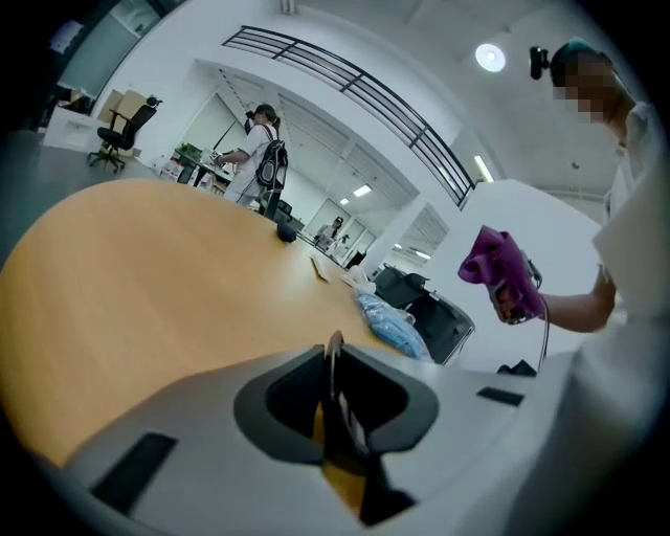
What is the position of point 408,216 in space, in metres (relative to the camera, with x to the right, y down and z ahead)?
(1.264, -0.859, 2.414)

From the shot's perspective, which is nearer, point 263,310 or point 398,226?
point 263,310

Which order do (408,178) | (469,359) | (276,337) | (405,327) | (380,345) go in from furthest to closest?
(408,178) > (469,359) > (405,327) > (380,345) > (276,337)

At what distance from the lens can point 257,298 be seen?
207 mm

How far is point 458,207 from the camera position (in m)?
2.48

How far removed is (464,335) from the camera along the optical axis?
1.12 m

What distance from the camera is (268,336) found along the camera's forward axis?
0.16 metres

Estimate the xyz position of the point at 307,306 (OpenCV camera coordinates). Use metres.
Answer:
(-0.047, 0.070, 0.281)

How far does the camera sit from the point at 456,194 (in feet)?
8.43

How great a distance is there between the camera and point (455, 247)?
7.367 ft

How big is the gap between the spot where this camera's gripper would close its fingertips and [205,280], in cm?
17.9

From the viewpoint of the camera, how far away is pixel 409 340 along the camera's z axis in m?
0.36

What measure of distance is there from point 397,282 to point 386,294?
23.2cm

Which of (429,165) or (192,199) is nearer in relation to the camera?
(192,199)

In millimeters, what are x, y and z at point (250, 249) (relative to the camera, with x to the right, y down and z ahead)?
(-180, -40, 323)

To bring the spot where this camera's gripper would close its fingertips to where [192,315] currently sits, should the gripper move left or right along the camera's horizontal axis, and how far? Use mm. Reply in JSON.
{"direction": "left", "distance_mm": 141}

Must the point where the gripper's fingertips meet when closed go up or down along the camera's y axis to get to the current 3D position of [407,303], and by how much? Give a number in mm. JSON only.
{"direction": "down", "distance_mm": 276}

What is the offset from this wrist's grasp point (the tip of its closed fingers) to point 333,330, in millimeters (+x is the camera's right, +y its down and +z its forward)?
(-7, 55, 152)

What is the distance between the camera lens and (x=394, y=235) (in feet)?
8.15

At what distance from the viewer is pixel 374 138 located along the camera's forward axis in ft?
6.53

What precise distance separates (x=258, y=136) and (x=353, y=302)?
139.1 centimetres

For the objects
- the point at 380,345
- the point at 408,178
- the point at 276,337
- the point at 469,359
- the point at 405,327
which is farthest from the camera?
the point at 408,178

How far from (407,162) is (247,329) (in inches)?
117.15

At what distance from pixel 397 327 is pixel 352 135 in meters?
2.81

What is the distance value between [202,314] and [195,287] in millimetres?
40

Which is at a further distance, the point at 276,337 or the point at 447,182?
the point at 447,182

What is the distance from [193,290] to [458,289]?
2.57m
